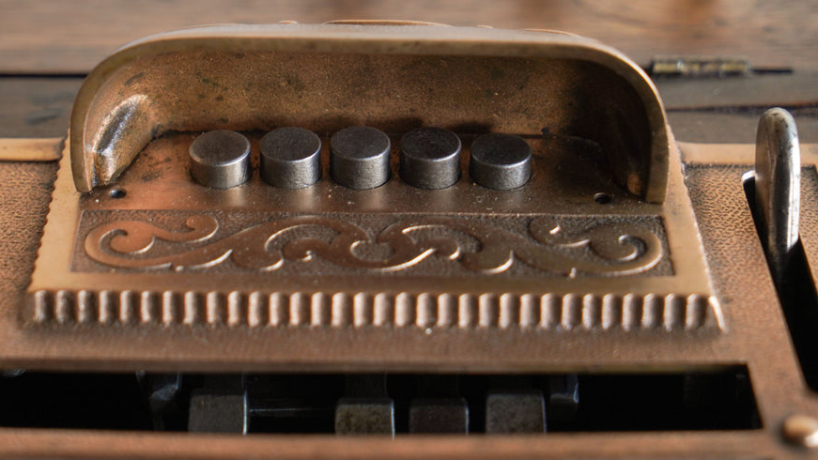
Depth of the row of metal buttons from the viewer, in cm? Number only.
29.4
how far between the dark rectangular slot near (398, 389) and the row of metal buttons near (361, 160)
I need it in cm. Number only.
4.8
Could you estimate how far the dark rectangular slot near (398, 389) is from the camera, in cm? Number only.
30.5
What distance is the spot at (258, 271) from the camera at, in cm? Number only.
28.3
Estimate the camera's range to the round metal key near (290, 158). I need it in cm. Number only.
29.6
